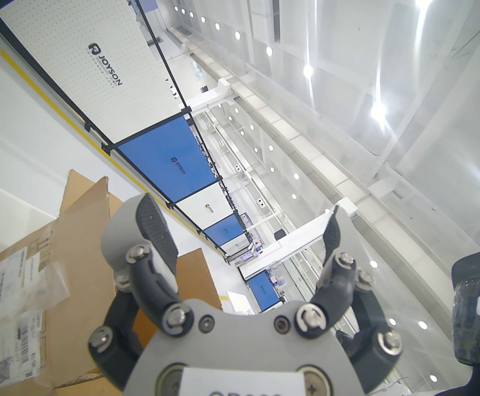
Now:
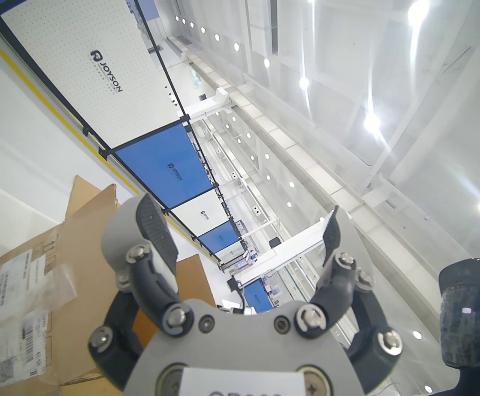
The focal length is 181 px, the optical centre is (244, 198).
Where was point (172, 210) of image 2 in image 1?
[177, 203]
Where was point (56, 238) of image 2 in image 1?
[50, 234]
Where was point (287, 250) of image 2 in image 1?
[292, 242]
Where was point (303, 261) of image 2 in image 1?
[309, 252]
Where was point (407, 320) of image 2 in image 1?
[413, 311]
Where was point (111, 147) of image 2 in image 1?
[114, 142]
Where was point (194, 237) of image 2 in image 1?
[199, 230]
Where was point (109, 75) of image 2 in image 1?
[108, 68]
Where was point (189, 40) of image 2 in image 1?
[189, 30]
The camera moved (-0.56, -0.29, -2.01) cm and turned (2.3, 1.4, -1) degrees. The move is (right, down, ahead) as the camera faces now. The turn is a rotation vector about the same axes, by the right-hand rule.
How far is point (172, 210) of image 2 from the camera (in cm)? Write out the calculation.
In image 1: (177, 203)
Lens distortion: small
With the camera's turn undone = (177, 203) rotated by (-2.3, -1.4, 1) degrees = (172, 209)
Disparity in y = 209 - 210 = -1 px, too small to triangulate
Depth ~ 356.3 cm
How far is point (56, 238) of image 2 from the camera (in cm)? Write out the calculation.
In image 1: (50, 234)
Lens distortion: too large to triangulate
Depth ~ 26.5 cm
